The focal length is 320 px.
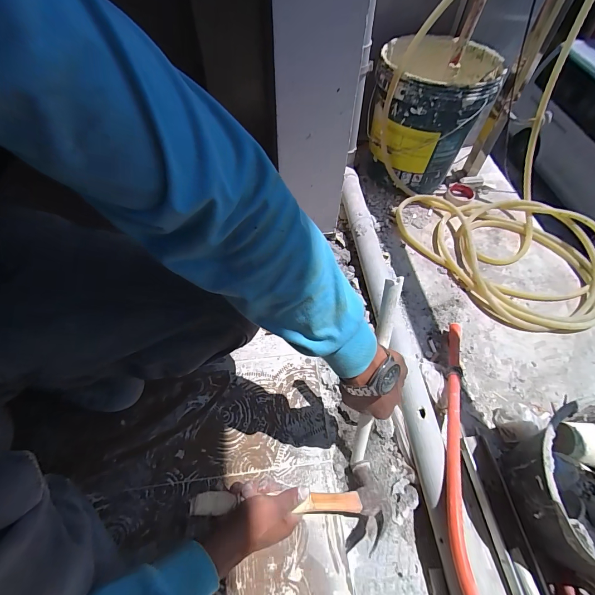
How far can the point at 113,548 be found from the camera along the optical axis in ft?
1.500

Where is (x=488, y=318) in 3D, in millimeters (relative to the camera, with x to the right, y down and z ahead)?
(465, 51, 772)

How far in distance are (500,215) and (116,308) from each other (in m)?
1.027

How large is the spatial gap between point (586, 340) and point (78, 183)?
0.994 m

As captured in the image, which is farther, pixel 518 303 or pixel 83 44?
pixel 518 303

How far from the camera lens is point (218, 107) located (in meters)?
0.226

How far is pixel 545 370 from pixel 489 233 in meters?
0.414

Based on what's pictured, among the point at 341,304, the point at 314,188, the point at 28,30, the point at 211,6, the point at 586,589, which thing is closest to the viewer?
the point at 28,30

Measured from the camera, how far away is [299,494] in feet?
1.443

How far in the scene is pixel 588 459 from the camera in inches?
18.94

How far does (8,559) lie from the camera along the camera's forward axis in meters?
0.182

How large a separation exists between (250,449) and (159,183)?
0.493 metres

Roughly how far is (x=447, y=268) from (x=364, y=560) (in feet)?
2.193

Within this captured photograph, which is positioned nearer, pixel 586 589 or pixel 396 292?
pixel 396 292

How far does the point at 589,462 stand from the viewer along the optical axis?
0.481m

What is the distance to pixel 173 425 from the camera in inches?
22.49

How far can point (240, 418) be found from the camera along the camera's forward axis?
0.582m

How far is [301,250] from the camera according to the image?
275 millimetres

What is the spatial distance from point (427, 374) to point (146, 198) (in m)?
0.623

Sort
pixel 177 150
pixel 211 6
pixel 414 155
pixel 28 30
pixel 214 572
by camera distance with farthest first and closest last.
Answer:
pixel 414 155 → pixel 211 6 → pixel 214 572 → pixel 177 150 → pixel 28 30

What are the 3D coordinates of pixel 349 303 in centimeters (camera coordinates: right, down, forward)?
(5.3, 0.6, 31.9)

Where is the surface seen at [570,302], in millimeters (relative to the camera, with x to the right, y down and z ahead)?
(688, 12, 797)

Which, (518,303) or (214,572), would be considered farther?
(518,303)
